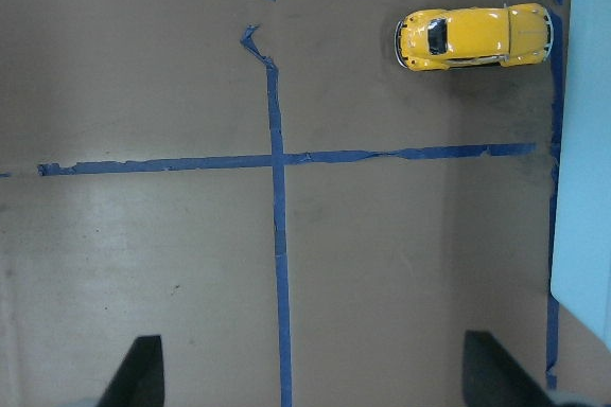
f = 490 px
### lateral/vertical alignment correction for the yellow beetle car
A. left 16 centimetres, then up 14 centimetres
B. right 16 centimetres, then up 14 centimetres
C. right 16 centimetres, then down 14 centimetres
D. left 16 centimetres, then down 14 centimetres
B

### How far must the jaws travel forward to reach the level of the yellow beetle car?
A. 22 centimetres
B. 11 centimetres
C. 6 centimetres
A

